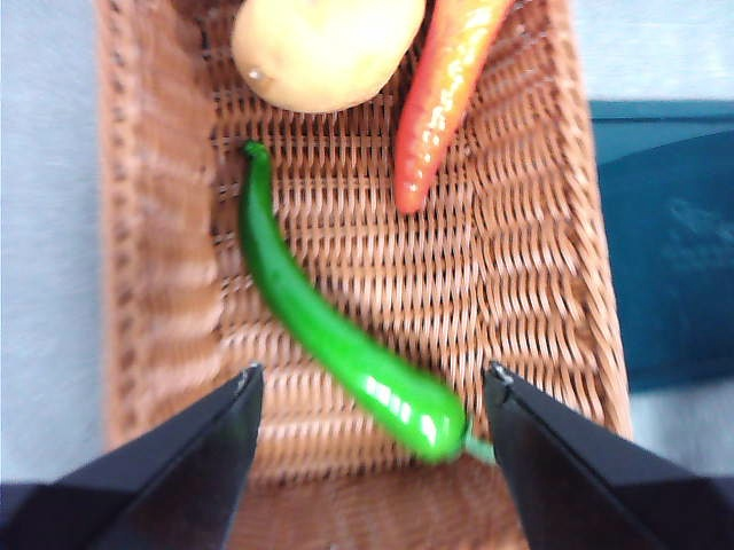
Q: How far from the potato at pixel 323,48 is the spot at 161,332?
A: around 12.5 cm
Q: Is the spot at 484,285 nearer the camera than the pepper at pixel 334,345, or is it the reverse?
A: the pepper at pixel 334,345
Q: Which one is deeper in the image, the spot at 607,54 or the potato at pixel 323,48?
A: the spot at 607,54
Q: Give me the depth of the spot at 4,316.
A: around 22.6 cm
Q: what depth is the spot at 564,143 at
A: around 22.7 cm
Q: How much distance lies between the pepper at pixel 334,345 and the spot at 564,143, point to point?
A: around 13.2 cm
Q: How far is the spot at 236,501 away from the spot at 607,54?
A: around 31.7 cm
